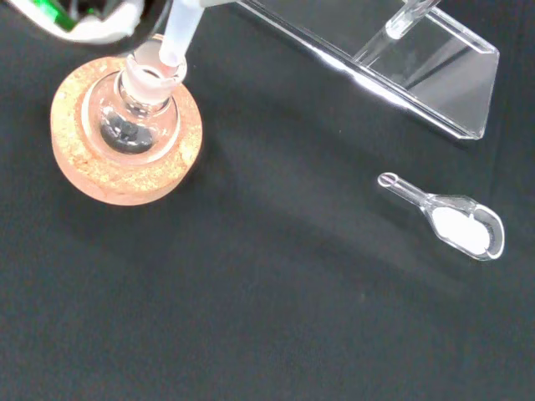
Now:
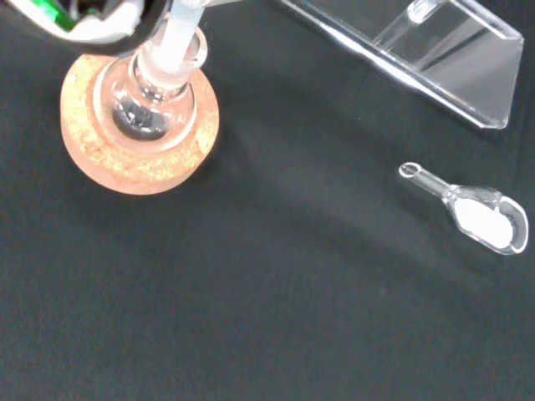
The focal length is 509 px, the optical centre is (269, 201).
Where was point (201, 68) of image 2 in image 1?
[183, 84]
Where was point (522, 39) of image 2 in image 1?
[497, 53]
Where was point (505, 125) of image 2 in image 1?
[481, 136]
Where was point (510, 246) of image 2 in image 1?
[486, 252]
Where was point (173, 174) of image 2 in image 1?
[157, 185]
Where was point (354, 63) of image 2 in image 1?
[334, 79]
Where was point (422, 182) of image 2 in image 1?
[400, 191]
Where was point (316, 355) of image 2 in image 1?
[298, 359]
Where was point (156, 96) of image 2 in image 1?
[141, 111]
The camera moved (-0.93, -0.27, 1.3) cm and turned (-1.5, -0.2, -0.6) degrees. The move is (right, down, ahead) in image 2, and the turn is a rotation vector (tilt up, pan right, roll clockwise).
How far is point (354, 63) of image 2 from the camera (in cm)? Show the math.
Match in image 1: (334, 79)
Lens distortion: small
Corrected for the turn = (334, 79) rotated by (1.5, 0.2, 0.6) degrees = (338, 65)
Disparity in x = 338 − 354 = -16 px
Pixels from centre = 338 − 269 = 69 px
Depth = (focal length × move right − pixels from centre × move ahead) ÷ disparity = (509 × (-0.93) − 69 × 1.3) ÷ (-16) = (-473.37 − 89.7) ÷ (-16) = -563.07 ÷ (-16) = 35.2 cm
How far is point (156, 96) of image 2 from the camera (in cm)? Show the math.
Match in image 1: (141, 111)
Lens distortion: small
Corrected for the turn = (141, 111) rotated by (1.5, 0.2, 0.6) degrees = (143, 96)
Disparity in x = 143 − 156 = -13 px
Pixels from centre = 143 − 269 = -126 px
Depth = (focal length × move right − pixels from centre × move ahead) ÷ disparity = (509 × (-0.93) − (-126) × 1.3) ÷ (-13) = (-473.37 − (-163.8)) ÷ (-13) = -309.57 ÷ (-13) = 23.8 cm
